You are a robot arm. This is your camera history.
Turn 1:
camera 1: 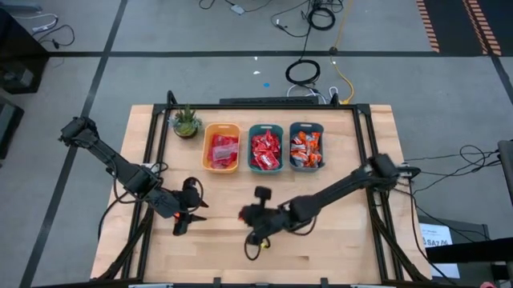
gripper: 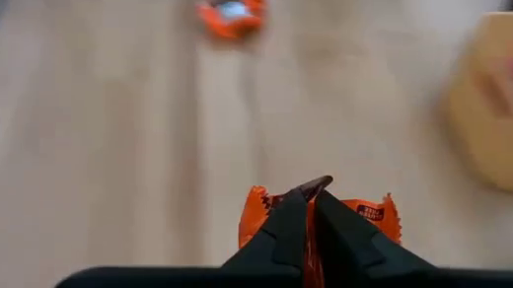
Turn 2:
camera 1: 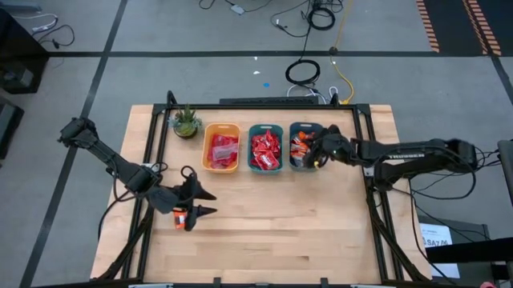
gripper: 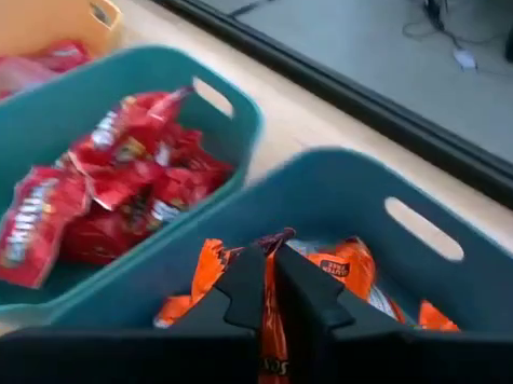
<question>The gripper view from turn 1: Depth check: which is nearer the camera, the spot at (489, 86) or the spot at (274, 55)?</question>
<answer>the spot at (489, 86)</answer>
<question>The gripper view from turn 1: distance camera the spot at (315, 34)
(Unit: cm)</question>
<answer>33cm</answer>
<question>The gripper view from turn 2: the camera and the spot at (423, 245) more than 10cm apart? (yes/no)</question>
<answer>yes</answer>
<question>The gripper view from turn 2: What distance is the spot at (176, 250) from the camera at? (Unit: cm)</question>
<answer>17cm</answer>
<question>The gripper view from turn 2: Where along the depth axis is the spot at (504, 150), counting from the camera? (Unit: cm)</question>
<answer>148cm</answer>
